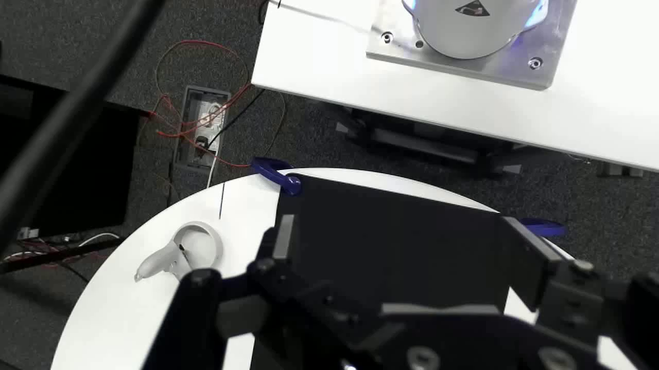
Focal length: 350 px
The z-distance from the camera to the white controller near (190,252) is 63.8 centimetres.
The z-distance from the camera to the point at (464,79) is 52.6 centimetres.
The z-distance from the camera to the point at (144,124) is 153.4 centimetres.
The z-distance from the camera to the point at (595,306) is 9.1 centimetres.
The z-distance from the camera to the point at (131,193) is 155.9 centimetres.
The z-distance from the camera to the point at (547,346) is 7.4 centimetres.
